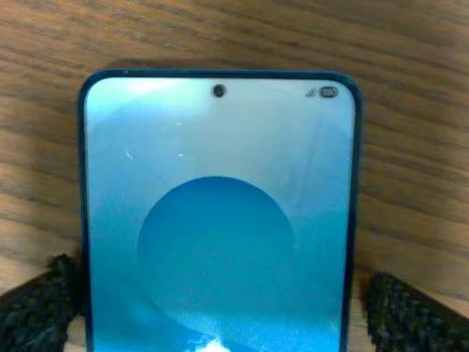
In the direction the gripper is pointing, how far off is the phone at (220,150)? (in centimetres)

0.8 cm

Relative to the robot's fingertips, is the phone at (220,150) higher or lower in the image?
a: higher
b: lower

a: higher

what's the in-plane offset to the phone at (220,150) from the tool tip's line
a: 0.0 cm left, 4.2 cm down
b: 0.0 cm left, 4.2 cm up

b: 0.0 cm left, 4.2 cm up

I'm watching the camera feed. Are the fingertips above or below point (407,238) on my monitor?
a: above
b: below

b: below

